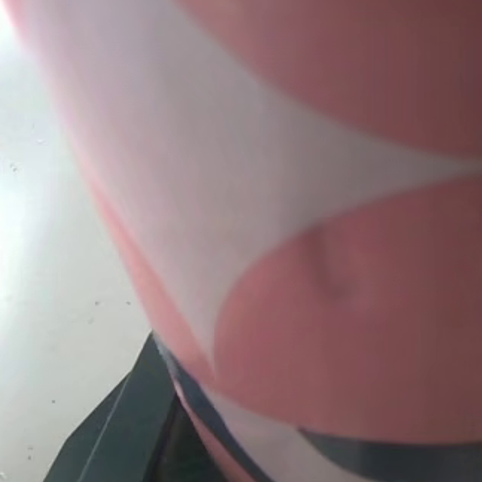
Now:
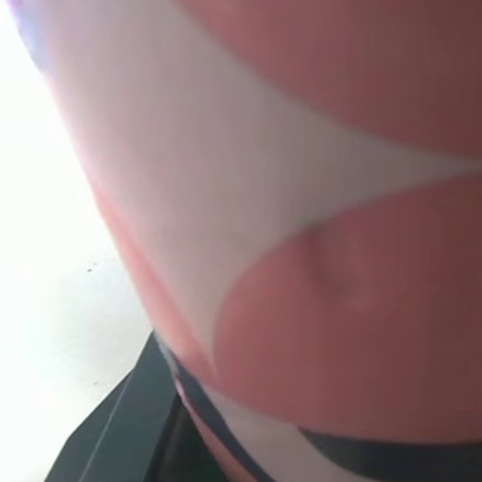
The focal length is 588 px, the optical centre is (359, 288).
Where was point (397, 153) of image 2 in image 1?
moved
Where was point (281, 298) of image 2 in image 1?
moved
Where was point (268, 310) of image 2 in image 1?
moved
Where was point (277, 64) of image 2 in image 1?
moved
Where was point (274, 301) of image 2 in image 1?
moved
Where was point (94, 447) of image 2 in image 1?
on the gripper
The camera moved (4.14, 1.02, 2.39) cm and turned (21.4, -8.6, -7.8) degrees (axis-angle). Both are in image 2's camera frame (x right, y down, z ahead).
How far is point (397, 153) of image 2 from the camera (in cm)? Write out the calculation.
Same point in image 1: it moved, so can't triangulate
Depth ≈ 4.2 cm
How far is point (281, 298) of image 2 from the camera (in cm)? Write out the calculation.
Same point in image 1: it moved, so can't triangulate
Depth ≈ 5.1 cm
